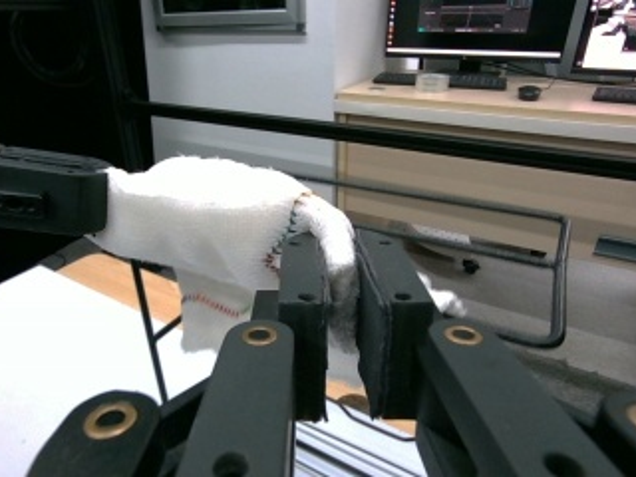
the monitors at column 483, row 26 z-depth (mm) ... 1496
Distance (pixel column 462, row 154, the monitors at column 483, row 26) (mm) ... 781
point-to-point distance pixel column 531, row 156–pixel column 631, row 72 (mm) ... 717
